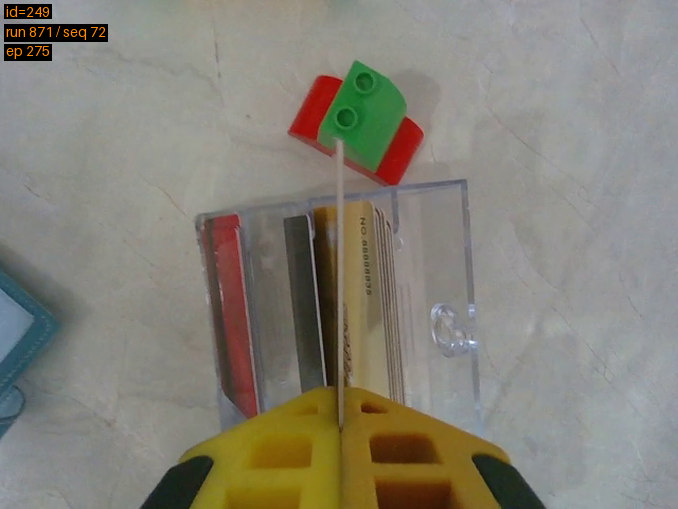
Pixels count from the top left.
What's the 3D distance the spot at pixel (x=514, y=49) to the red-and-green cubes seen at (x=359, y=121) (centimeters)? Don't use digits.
eleven centimetres
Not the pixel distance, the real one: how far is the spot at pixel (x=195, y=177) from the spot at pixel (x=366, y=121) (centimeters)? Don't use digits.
nine centimetres
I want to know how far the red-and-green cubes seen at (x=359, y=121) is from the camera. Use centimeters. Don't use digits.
seventeen centimetres
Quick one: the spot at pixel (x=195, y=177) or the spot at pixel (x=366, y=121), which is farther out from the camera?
the spot at pixel (x=195, y=177)
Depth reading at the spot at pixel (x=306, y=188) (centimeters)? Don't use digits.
twenty-two centimetres
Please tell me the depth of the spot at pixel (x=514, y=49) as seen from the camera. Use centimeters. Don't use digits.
twenty-two centimetres
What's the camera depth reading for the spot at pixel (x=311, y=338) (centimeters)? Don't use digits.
fifteen centimetres
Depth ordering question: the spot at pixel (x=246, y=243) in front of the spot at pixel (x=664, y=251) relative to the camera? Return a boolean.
true
